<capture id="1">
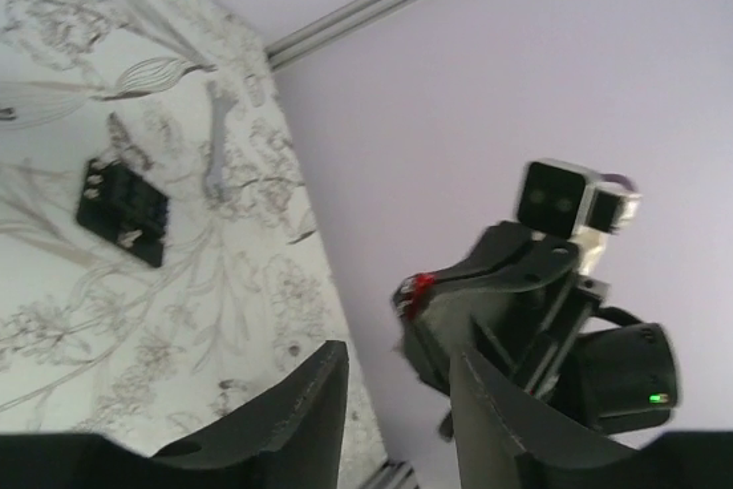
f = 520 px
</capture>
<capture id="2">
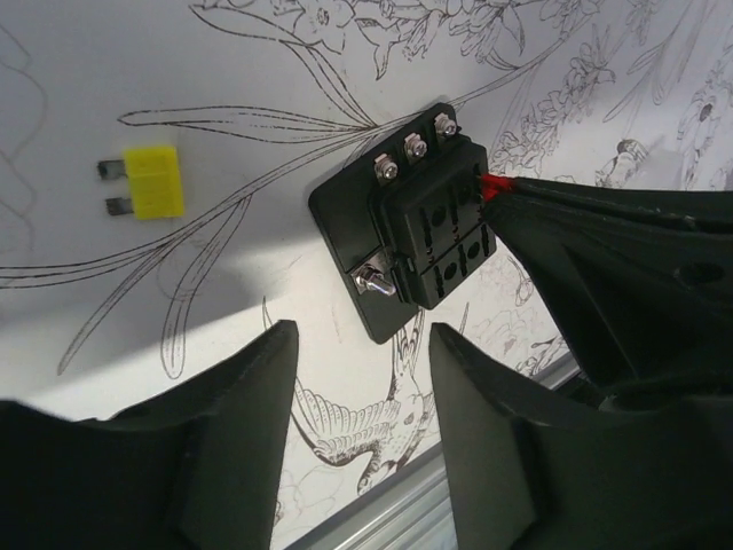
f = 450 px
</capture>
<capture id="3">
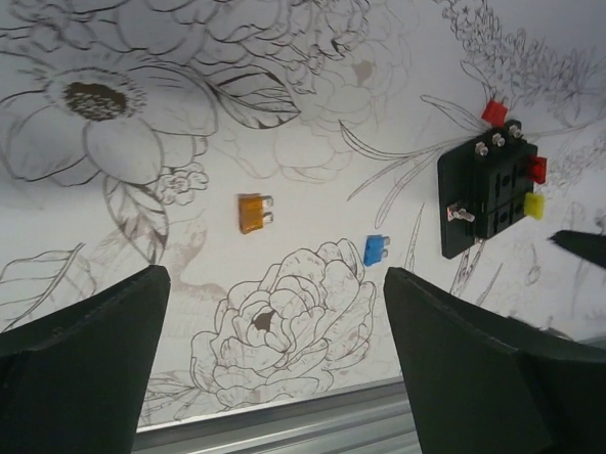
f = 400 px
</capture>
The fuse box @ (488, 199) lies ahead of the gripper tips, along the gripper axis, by one hundred one millimetres.
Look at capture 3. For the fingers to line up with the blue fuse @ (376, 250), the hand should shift seventy millimetres right.
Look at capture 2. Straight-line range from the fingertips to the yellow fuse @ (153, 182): seventy-three millimetres.
